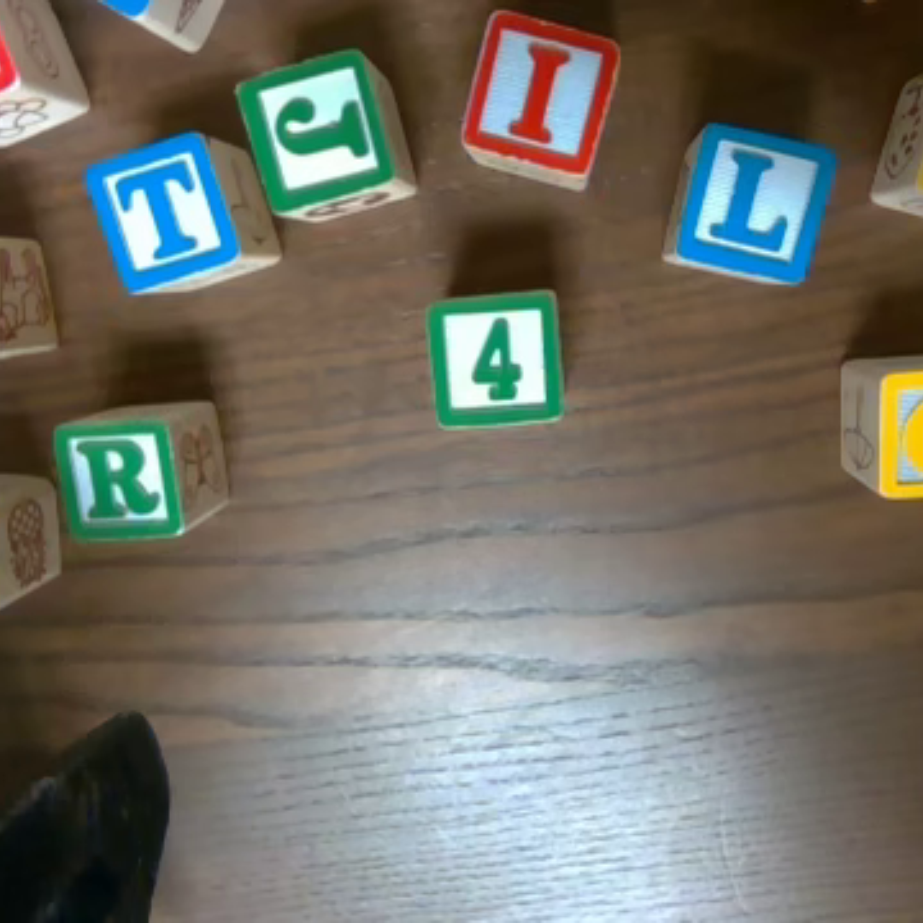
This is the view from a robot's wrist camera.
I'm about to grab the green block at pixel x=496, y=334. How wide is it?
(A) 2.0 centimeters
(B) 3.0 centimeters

B

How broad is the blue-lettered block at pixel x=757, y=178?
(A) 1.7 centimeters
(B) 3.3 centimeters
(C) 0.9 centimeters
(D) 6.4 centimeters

B

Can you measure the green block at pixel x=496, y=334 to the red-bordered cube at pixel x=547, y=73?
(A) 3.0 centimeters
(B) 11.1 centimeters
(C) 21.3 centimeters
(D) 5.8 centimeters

D

